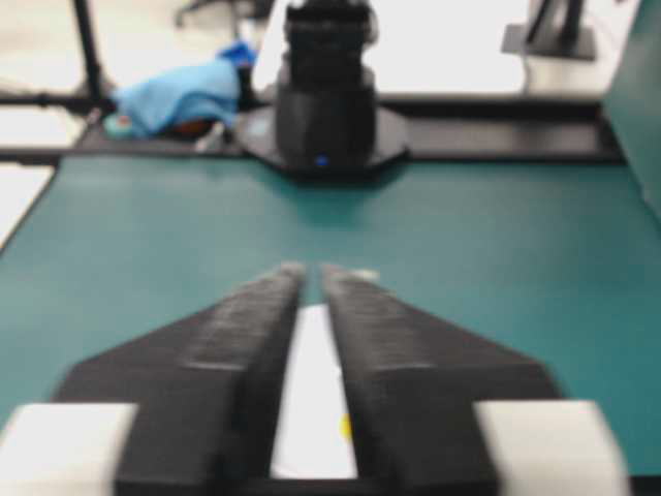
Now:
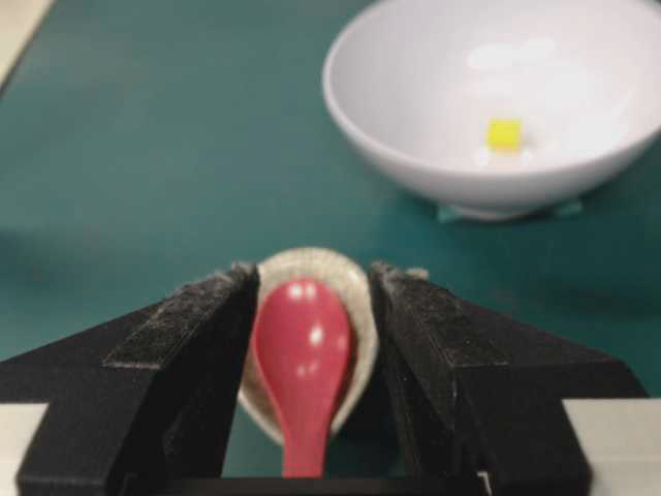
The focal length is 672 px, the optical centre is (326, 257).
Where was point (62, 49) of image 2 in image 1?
[14, 286]
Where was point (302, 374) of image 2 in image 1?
out of view
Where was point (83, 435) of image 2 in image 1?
on the gripper
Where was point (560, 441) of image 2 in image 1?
on the gripper
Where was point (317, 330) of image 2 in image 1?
out of view
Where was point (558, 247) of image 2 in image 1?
out of view
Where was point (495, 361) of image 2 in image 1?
on the gripper
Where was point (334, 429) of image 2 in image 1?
out of view
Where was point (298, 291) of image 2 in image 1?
out of view
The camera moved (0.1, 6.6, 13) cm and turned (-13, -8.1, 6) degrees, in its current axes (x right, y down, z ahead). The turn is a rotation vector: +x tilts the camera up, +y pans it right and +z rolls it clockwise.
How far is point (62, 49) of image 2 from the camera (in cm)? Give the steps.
In image 1: (14, 286)
Lens distortion: small
Without the rotation = (14, 286) rotated by (13, 8.1, -6) degrees = (117, 161)
Disparity in y = 161 - 49 = 112 px
Pixels from centre = 161 - 257 = -96 px
Depth = (focal length · move down - pixels from centre · move ahead) / disparity = (672 · 6.6 - (-96) · 13) / 112 = (4435.2 - (-1248)) / 112 = 5683.2 / 112 = 50.7 cm
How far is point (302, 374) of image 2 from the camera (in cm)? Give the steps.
In image 1: out of view, so can't triangulate
Estimated depth ≈ 24.2 cm
